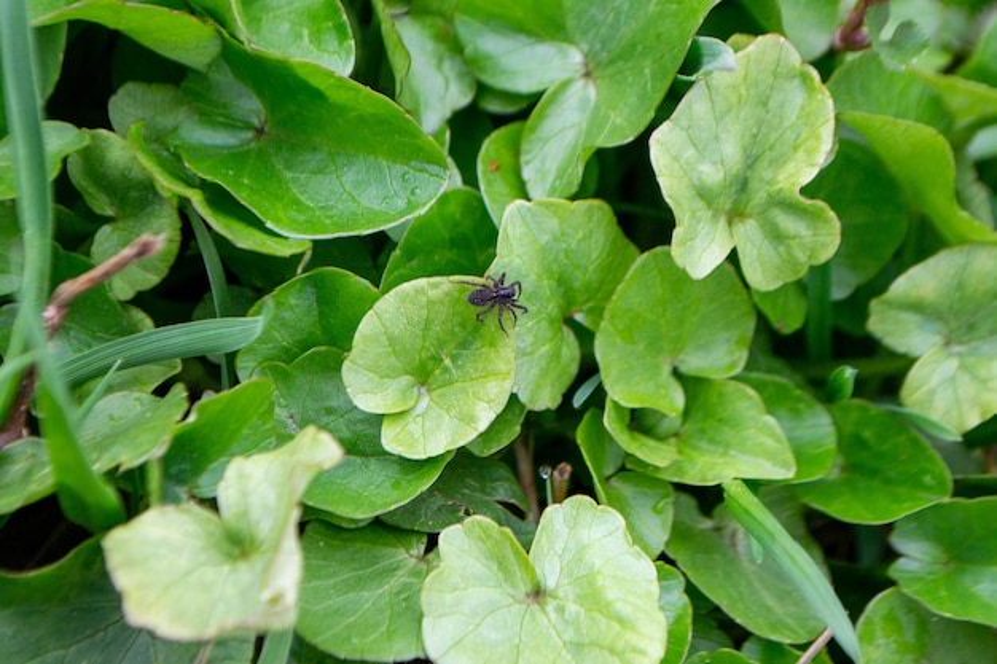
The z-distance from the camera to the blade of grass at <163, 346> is 9 inches.
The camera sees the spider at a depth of 10 inches.
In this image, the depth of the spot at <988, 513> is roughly 11 inches.
